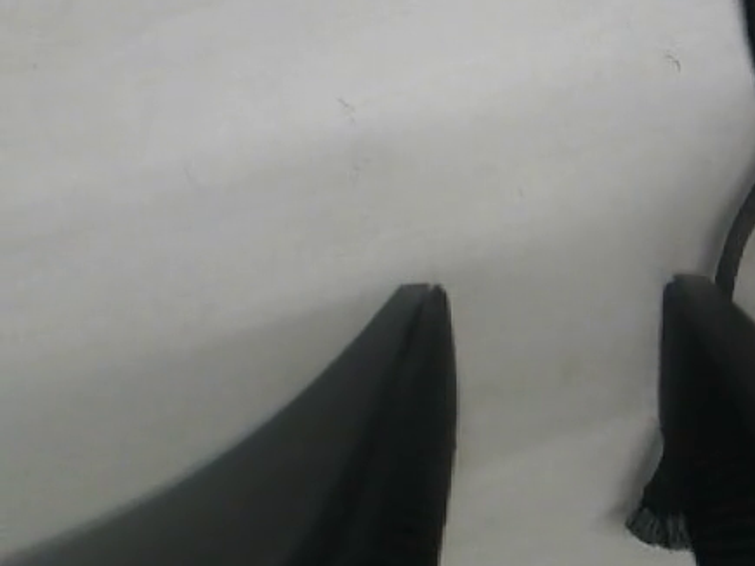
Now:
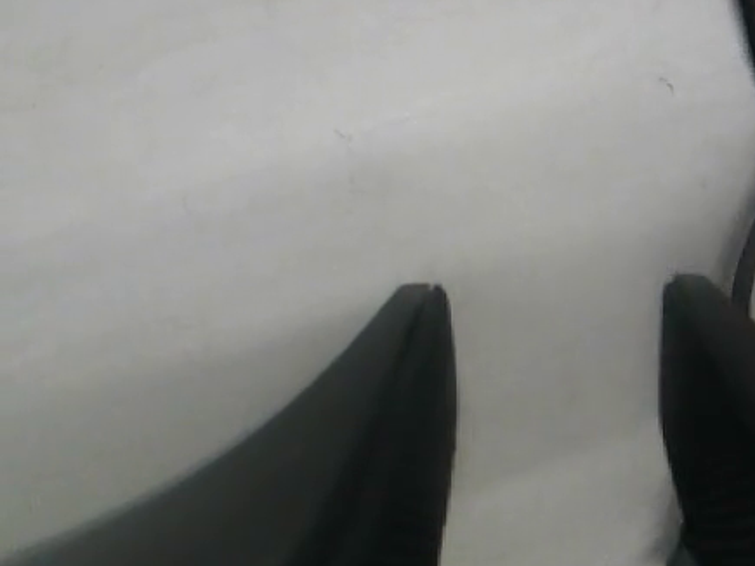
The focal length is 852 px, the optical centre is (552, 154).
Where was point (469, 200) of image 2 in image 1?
[470, 174]
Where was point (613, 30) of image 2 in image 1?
[619, 7]
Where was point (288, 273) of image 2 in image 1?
[288, 243]
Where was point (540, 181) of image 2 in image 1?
[542, 157]
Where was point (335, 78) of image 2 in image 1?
[338, 49]
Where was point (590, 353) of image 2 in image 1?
[588, 329]
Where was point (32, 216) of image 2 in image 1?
[30, 179]
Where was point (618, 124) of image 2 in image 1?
[621, 102]
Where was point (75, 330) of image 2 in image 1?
[72, 295]
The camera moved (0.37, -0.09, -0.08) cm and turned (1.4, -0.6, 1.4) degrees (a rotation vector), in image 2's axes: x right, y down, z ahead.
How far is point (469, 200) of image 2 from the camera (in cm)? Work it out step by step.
Same point in image 1: (470, 174)
Lens distortion: small
Without the rotation = (470, 174) rotated by (-1.4, 0.6, -1.4) degrees = (480, 197)
Shift in x = 480 - 469 = 11 px
Pixels from centre = 480 - 552 = -72 px
Depth = (focal length * move right - pixels from centre * move ahead) / shift = (852 * 0.37 - (-72) * (-0.08)) / 11 = (315.24 - 5.76) / 11 = 309.48 / 11 = 28.1 cm
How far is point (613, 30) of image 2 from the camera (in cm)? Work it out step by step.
Same point in image 1: (619, 7)
Lens distortion: small
Without the rotation = (619, 7) rotated by (-1.4, 0.6, -1.4) degrees = (624, 27)
Shift in x = 624 - 613 = 11 px
Pixels from centre = 624 - 552 = 72 px
Depth = (focal length * move right - pixels from centre * move ahead) / shift = (852 * 0.37 - 72 * (-0.08)) / 11 = (315.24 - (-5.76)) / 11 = 321 / 11 = 29.2 cm
